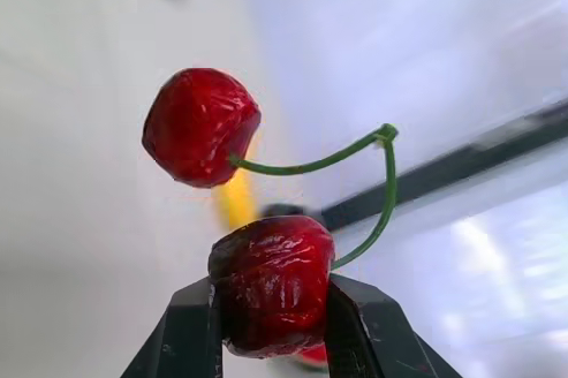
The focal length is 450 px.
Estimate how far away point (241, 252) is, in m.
0.094
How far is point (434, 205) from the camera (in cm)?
73.5
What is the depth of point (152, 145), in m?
0.107
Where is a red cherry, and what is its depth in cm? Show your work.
Pixel: (202, 120)
Edge pixels: (175, 179), (225, 74)
Apparent size = sqrt((225 - 175)^2 + (179 - 74)^2) = 116 px
True size: about 2.7 cm
Distance = focal length * true size / apparent size = 450 * 2.7 / 116 = 10.5 cm
